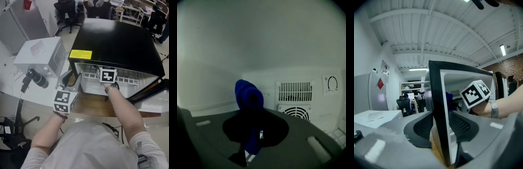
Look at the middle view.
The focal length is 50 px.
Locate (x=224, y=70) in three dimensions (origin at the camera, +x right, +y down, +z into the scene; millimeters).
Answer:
(-99, -38, 109)

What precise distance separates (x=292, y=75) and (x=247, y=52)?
115mm

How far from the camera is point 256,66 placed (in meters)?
0.119

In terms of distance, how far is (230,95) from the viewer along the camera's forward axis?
13.3 centimetres

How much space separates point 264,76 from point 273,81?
0.103 ft

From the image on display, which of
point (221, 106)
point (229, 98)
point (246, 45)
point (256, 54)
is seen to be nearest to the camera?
point (246, 45)

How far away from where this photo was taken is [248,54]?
7.3 cm

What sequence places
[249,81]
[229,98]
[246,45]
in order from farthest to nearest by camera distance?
[249,81] > [229,98] > [246,45]

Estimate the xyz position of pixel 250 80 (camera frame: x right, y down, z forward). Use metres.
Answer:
(-0.035, -0.012, 0.160)

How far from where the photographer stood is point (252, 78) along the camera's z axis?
0.159 meters

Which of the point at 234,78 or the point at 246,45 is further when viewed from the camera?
the point at 234,78

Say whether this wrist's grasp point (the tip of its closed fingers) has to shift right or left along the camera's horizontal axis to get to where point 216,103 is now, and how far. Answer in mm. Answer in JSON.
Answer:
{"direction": "left", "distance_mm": 95}

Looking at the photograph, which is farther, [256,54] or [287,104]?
[287,104]

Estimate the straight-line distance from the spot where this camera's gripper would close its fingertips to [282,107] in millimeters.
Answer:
69

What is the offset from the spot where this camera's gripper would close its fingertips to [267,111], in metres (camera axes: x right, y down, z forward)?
(0.029, 0.000, -0.018)

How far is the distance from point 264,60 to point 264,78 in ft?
0.190

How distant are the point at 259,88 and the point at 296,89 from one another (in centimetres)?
9.8

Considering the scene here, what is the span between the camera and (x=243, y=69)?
0.134 meters

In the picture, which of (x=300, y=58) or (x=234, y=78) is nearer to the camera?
(x=300, y=58)

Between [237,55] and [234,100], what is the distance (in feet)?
0.447

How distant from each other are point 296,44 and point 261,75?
4.47 inches

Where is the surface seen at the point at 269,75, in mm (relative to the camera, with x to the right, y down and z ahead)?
(23, -26, 139)

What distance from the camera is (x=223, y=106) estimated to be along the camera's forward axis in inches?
4.28

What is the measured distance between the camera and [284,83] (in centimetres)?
12.5

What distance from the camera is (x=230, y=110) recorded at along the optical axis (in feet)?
0.420

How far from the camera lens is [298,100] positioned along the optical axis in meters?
0.109

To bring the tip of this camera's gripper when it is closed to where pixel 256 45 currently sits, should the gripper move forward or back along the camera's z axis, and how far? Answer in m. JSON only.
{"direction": "back", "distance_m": 0.050}
